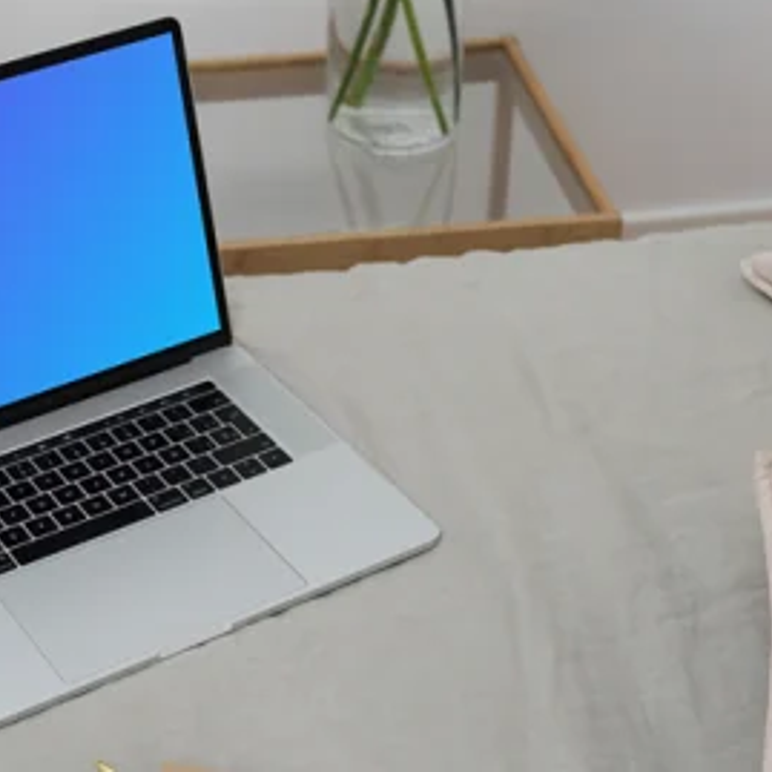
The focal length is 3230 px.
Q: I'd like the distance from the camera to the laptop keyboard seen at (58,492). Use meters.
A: approximately 2.04 metres
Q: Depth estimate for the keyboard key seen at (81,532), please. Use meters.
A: approximately 2.01 metres
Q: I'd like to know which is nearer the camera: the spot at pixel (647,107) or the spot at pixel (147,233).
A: the spot at pixel (147,233)
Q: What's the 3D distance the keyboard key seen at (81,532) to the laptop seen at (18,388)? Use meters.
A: approximately 0.14 metres
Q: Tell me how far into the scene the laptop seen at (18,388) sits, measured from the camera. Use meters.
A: approximately 2.10 metres
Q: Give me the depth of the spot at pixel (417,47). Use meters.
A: approximately 2.54 metres
